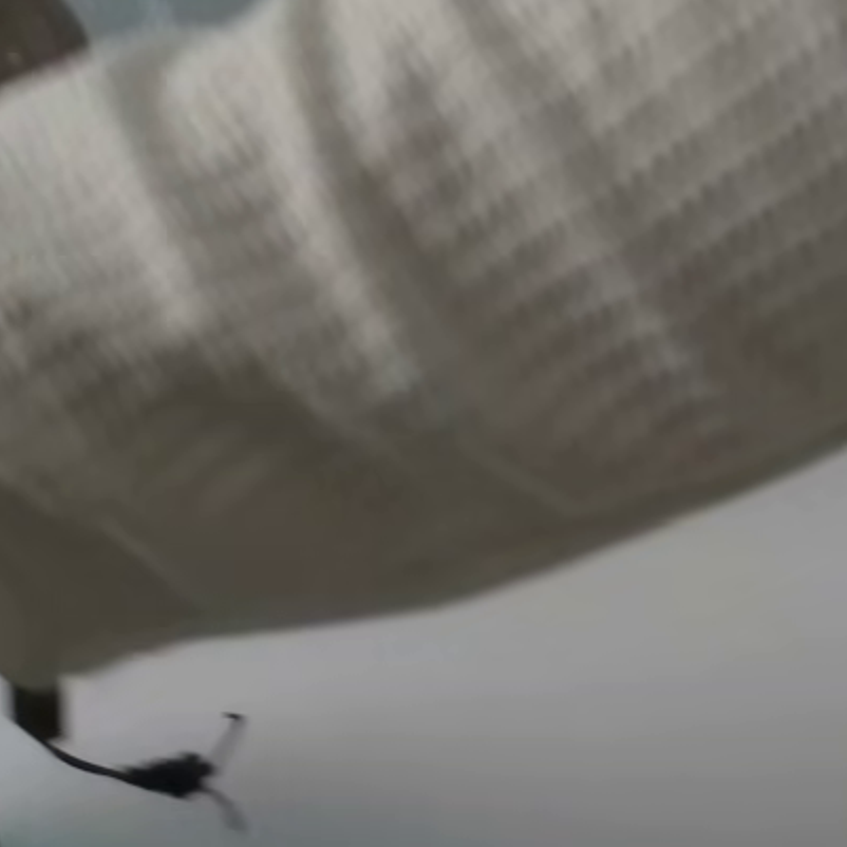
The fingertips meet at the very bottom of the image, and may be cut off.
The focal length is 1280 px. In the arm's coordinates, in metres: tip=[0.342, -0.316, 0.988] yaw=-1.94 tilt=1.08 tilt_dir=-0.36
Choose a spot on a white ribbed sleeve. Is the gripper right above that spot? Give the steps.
White ribbed sleeve: at (461, 303)
Where the gripper would land: below the image
Error right in the image ≈ 0.002 m
Error up in the image ≈ 0.079 m
Image right, in the arm's axes = (cos(yaw), sin(yaw)) = (cos(-1.94), sin(-1.94)) = (-0.361, -0.933)
Image up, in the arm's axes = (-sin(yaw), cos(yaw)) = (0.933, -0.361)
Move = error right × image right + error up × image up = 0.002 × (-0.361, -0.933) + 0.079 × (0.933, -0.361) = (0.073, -0.030) m
Target = tip + move = (0.342, -0.316) + (0.073, -0.030) = (0.415, -0.346) m
Length of the move = √(0.073² + (-0.030)²) = 0.079 m
Lined up (within 0.02 m)? 0.079 ≥ 0.02, so no
